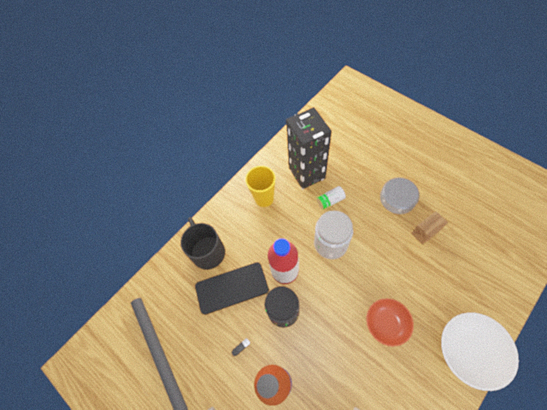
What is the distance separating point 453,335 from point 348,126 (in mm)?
560

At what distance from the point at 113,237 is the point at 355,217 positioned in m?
1.266

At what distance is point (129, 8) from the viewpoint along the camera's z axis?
7.940ft

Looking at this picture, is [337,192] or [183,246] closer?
[183,246]

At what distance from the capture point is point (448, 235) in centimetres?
80.2

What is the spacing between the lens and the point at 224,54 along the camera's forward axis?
2157mm

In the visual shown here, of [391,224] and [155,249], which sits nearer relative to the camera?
[391,224]

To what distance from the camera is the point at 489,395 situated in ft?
4.194

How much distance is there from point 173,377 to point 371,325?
40.9cm

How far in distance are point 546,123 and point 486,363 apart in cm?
163.7

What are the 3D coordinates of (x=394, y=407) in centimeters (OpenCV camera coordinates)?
(22.8, 38.3, 66.1)

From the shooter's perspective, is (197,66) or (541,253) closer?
(541,253)

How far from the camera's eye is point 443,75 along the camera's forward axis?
77.37 inches

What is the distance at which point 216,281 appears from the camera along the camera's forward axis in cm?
78.2

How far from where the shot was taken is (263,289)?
30.21 inches

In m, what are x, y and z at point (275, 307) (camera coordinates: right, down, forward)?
(0.004, 0.194, 0.659)

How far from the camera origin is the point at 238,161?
1.803m

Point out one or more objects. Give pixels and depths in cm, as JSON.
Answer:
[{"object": "battery", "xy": [331, 197], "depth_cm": 82.8}, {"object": "jar", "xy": [332, 234], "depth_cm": 70.9}, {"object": "bowl", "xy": [390, 322], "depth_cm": 72.4}, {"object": "block", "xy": [429, 227], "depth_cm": 76.0}]
